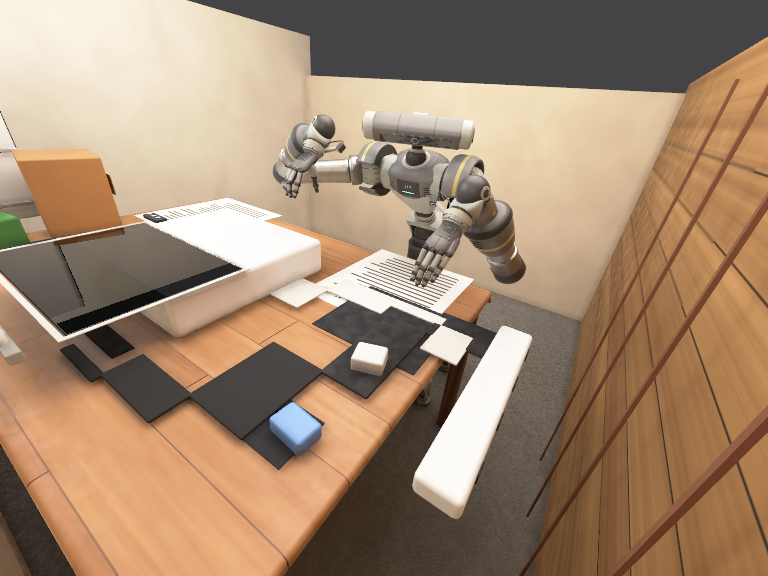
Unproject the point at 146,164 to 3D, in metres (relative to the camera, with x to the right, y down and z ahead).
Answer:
(-1.599, -0.831, 2.181)

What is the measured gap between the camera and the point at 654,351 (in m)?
0.78

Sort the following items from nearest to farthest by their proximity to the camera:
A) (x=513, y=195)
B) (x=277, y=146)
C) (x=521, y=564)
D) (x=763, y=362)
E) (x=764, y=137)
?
1. (x=763, y=362)
2. (x=764, y=137)
3. (x=521, y=564)
4. (x=513, y=195)
5. (x=277, y=146)

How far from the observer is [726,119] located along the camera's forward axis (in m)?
0.92

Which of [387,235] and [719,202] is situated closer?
[719,202]

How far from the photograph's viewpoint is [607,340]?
1331mm

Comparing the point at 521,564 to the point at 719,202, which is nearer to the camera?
the point at 719,202

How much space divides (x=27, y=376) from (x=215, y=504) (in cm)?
56.4

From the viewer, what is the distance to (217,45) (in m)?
2.31

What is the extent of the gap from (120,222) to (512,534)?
2.05 m

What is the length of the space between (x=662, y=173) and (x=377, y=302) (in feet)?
5.10

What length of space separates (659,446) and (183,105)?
116.46 inches

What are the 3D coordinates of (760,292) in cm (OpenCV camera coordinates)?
(54.1, 0.6, 46.5)

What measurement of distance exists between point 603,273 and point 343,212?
7.684 feet

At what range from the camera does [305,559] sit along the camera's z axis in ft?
3.49

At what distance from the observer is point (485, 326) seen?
2.32m

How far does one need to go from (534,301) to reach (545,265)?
318 millimetres

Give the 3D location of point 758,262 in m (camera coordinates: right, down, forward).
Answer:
(0.576, -0.039, 0.498)

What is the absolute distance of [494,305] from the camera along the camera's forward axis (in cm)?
258.3

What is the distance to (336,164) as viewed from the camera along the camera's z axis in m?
1.22

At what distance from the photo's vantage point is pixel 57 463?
553 mm

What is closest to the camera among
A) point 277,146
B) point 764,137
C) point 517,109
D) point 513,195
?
point 764,137

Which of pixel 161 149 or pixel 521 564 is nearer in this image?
pixel 521 564
